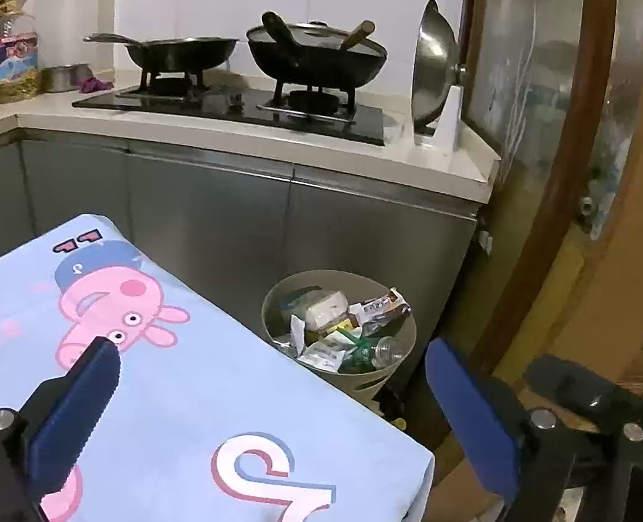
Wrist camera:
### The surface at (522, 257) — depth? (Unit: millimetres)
509 mm.

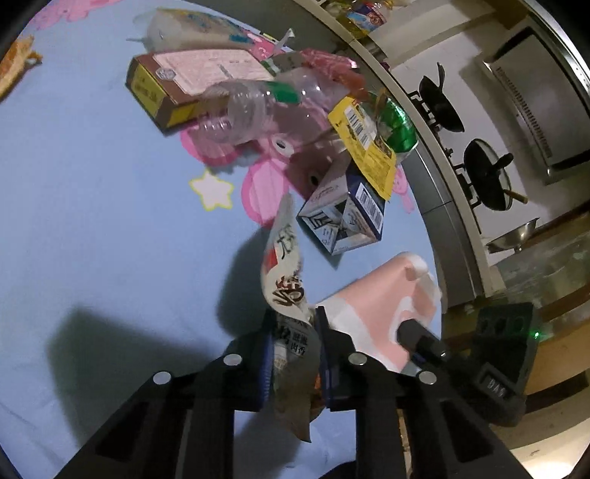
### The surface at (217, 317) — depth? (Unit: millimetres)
97 mm.

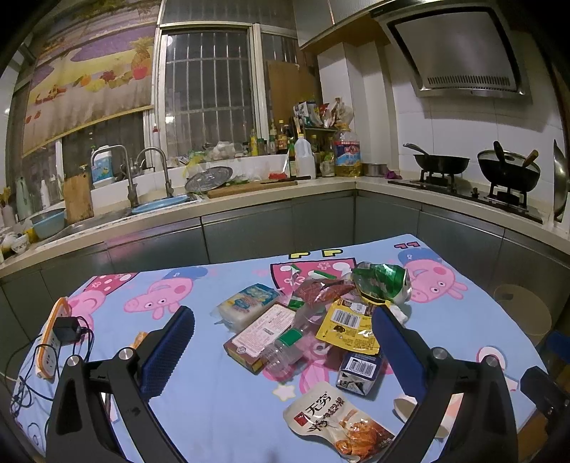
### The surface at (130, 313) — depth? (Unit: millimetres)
379 mm.

